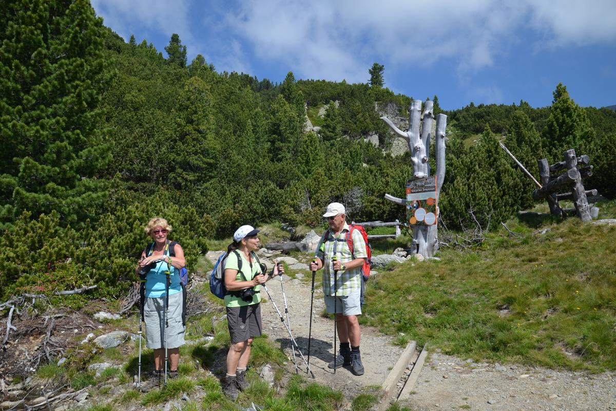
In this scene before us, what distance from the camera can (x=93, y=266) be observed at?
24.3ft

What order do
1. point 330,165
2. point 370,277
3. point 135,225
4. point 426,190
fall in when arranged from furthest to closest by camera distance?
1. point 330,165
2. point 426,190
3. point 370,277
4. point 135,225

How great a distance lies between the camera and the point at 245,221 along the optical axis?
741 inches

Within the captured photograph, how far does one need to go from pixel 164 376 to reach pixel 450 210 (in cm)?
1141

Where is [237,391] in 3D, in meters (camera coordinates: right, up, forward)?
(-0.80, -2.11, 4.29)

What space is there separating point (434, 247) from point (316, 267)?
837 centimetres

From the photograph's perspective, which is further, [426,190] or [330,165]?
[330,165]

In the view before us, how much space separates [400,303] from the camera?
773cm

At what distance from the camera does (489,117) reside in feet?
200

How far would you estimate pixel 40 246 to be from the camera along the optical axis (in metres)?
7.47

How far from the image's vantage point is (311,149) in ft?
110

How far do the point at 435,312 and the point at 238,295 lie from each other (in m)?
4.45

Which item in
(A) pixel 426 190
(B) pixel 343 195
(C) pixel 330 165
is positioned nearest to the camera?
(A) pixel 426 190

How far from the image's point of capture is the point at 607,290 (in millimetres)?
6000

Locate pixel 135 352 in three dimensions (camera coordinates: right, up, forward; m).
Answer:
(-2.56, -2.18, 5.62)

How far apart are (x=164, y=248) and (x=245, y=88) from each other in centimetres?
6830

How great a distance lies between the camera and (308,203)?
727 inches

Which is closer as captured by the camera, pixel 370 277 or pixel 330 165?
pixel 370 277

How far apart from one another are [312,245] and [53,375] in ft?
36.8

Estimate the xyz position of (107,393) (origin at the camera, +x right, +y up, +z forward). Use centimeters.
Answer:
(-238, -224, 449)

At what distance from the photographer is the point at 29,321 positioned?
5.93 m

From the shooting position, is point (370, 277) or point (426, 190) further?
point (426, 190)

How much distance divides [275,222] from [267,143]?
23912 mm
